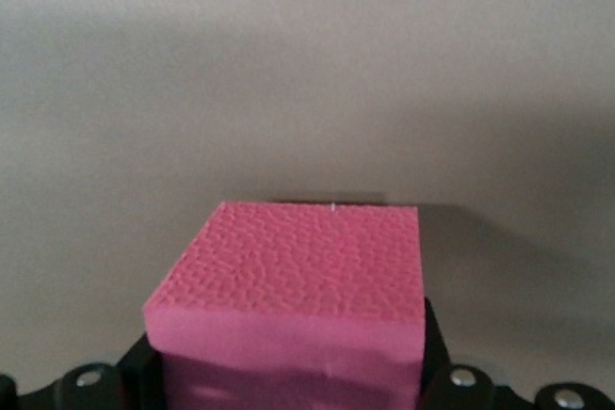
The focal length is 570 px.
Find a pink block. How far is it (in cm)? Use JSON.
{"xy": [284, 322], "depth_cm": 11.7}
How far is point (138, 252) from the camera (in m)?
0.202
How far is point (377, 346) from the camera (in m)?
0.116
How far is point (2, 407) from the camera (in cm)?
10.1
